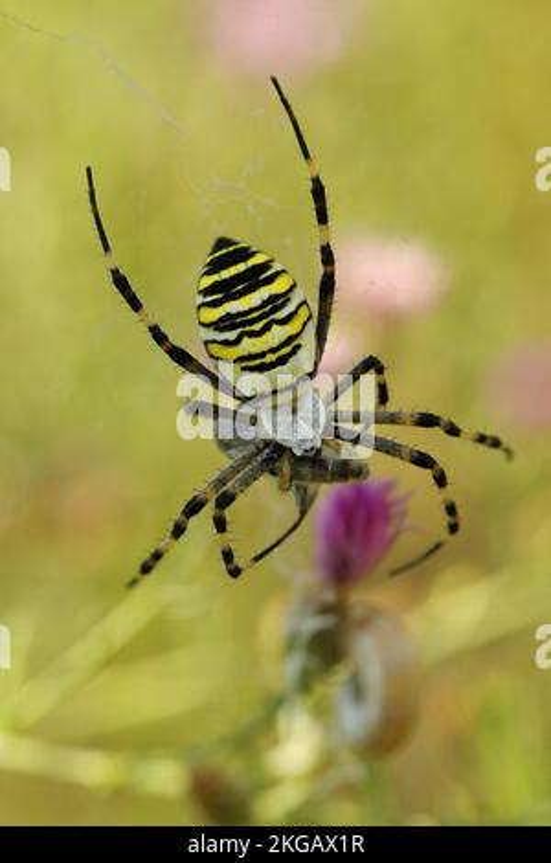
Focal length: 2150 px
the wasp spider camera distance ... 0.223 metres
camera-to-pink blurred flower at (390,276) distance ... 0.292 metres
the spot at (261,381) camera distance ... 0.225 metres
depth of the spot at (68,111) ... 0.351 metres
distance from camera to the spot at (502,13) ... 0.377 metres
